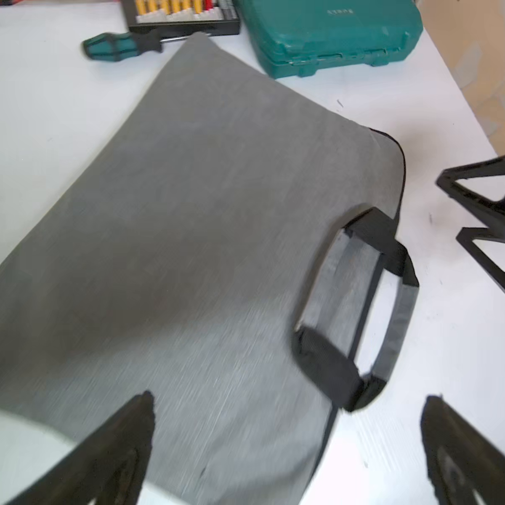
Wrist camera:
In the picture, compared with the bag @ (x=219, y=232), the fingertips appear lower.
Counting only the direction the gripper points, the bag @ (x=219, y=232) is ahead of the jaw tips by 7 inches.
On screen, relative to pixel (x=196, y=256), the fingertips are lower.
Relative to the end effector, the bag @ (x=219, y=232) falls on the left.
